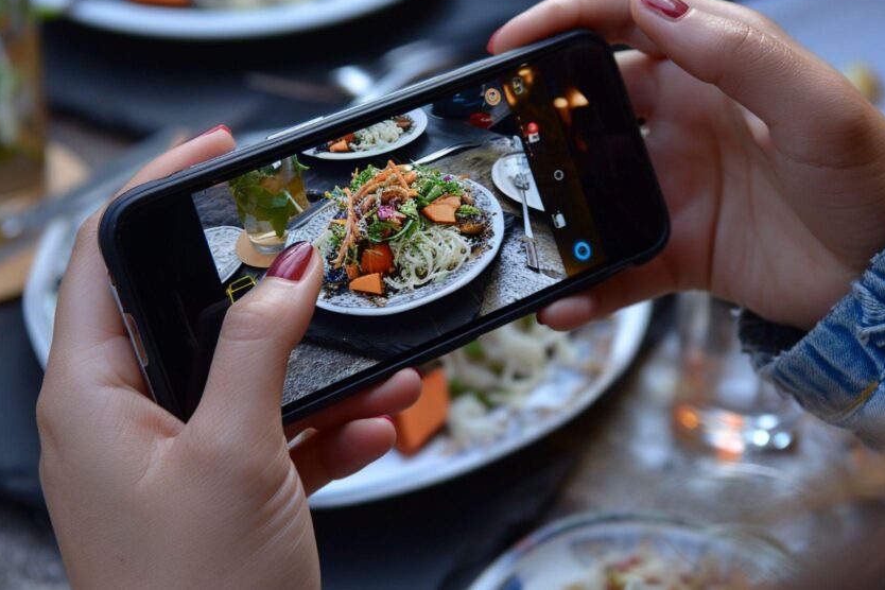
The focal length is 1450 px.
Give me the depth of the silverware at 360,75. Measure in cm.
80.1 centimetres.
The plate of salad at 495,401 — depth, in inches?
24.6 inches.
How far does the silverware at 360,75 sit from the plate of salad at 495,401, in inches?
9.6 inches.
